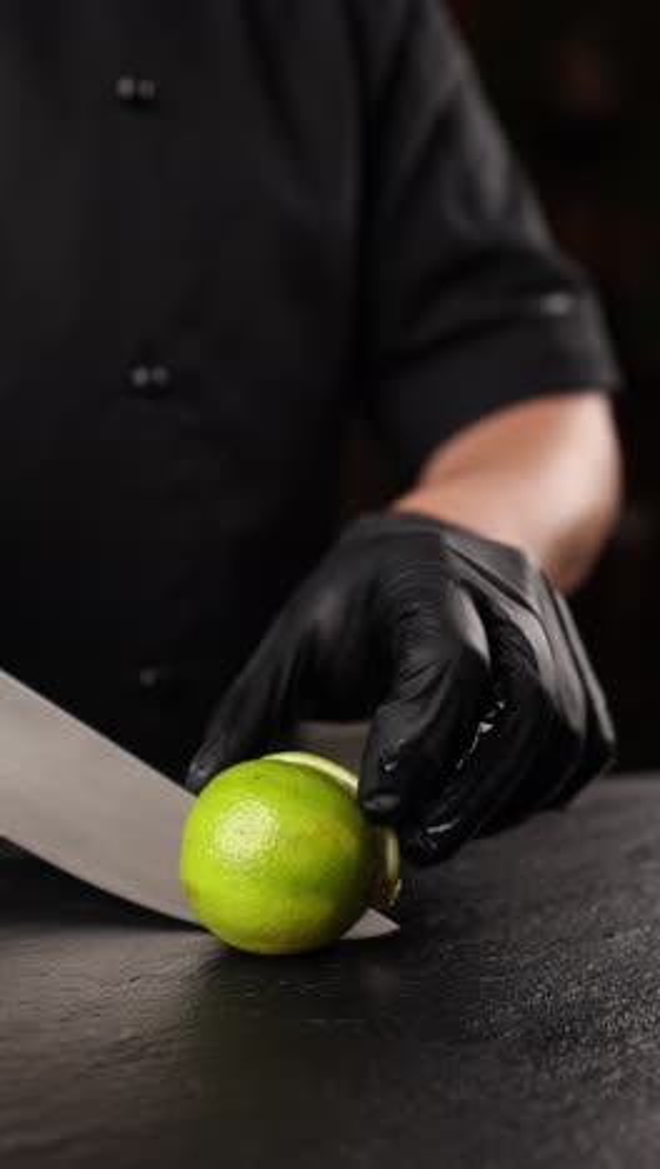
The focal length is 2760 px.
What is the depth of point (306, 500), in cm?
104.7
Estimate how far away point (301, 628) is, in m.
0.774
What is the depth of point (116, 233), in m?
0.983
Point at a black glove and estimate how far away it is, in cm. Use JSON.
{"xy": [428, 680], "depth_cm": 71.3}
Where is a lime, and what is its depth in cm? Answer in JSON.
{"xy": [286, 855], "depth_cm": 69.9}
